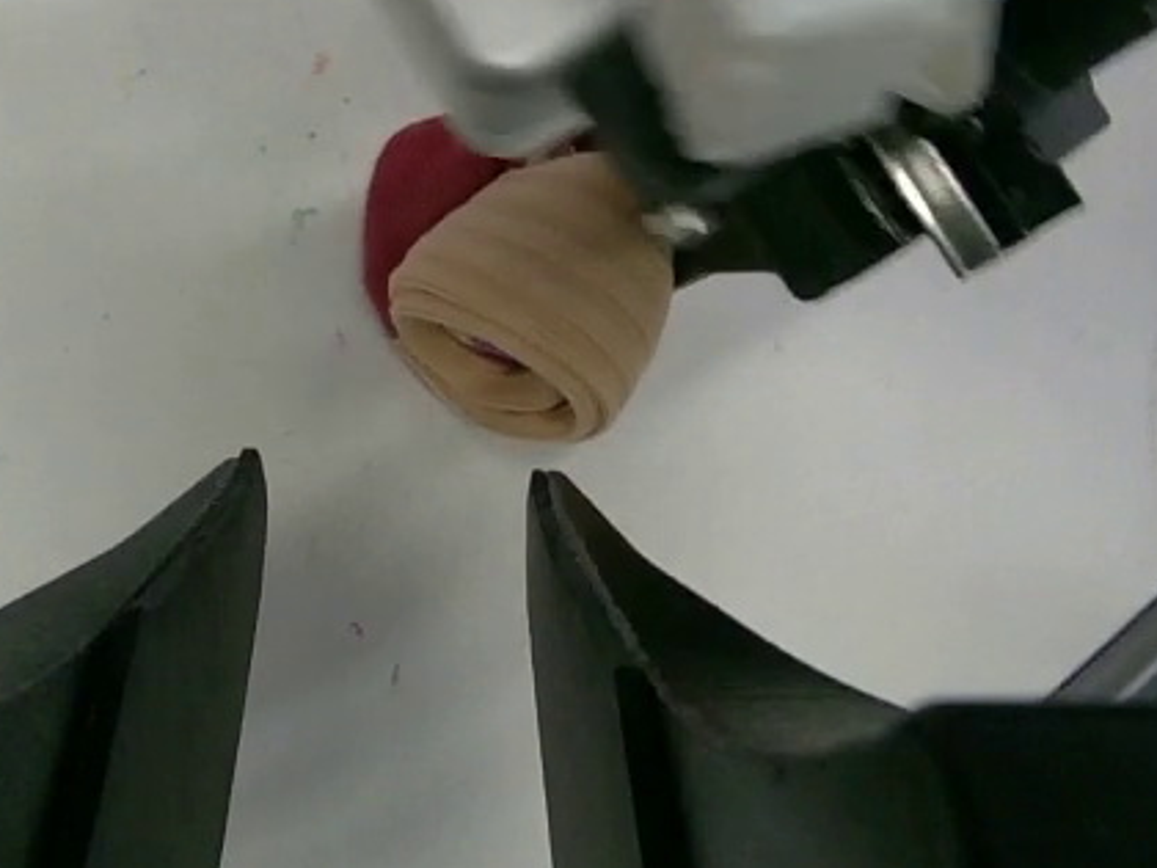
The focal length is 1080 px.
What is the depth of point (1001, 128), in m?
0.138
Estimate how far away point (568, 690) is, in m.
0.104
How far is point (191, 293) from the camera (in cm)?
23.7
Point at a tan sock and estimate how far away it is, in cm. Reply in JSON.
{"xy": [544, 271], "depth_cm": 21.3}
